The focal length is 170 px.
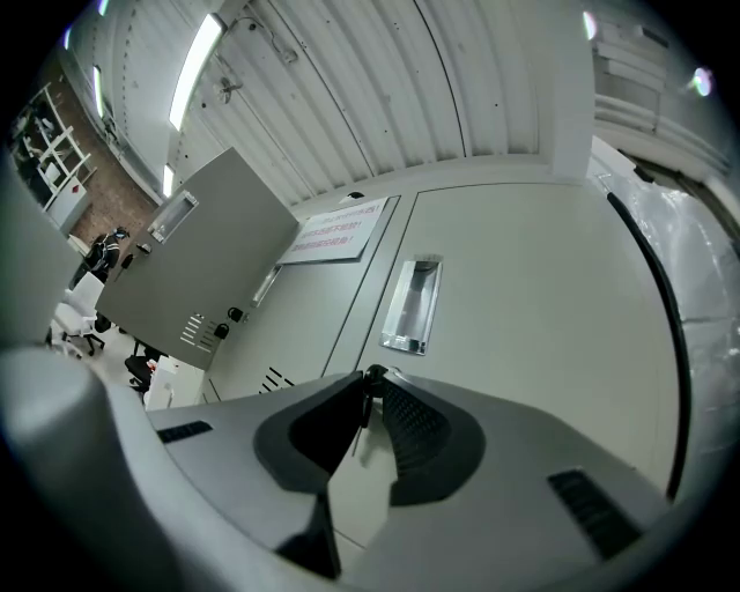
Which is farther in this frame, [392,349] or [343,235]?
[343,235]

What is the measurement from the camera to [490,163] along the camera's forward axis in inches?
32.86

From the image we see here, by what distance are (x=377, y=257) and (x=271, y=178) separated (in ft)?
7.232

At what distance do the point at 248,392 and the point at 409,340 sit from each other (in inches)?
8.80

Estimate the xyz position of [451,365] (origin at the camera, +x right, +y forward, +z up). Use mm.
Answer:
(59, 119, -58)

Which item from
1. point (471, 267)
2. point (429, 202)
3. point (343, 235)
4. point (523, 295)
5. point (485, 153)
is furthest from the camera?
point (485, 153)

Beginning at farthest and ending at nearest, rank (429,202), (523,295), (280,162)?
(280,162) > (429,202) > (523,295)

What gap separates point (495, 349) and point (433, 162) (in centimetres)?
142.3

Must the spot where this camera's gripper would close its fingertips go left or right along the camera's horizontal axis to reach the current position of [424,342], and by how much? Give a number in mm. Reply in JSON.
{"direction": "right", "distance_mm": 49}

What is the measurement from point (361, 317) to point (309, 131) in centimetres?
169.1

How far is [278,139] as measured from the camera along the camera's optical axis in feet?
3.915

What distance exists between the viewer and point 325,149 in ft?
4.031

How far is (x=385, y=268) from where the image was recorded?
0.663ft

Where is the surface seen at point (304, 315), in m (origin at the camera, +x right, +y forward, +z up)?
(-0.090, 0.218, -0.034)

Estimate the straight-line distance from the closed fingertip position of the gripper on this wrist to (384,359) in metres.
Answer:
0.042

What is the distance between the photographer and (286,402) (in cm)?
6.2

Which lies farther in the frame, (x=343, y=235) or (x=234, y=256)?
(x=234, y=256)

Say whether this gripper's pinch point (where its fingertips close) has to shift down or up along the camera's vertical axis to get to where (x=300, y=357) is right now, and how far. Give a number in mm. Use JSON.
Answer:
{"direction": "down", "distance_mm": 25}

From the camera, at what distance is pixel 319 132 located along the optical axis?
1.092 m

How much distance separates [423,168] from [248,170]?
1187 millimetres

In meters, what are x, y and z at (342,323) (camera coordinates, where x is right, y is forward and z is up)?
(-0.033, 0.185, -0.037)

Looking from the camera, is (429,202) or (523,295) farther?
(429,202)

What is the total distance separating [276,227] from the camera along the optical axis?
39.0 centimetres

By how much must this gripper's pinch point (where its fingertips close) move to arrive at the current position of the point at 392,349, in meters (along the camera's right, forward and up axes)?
(0.023, 0.039, 0.001)

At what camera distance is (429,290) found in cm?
16.3

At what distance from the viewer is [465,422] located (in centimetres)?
4.8

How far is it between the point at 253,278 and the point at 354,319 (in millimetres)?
312
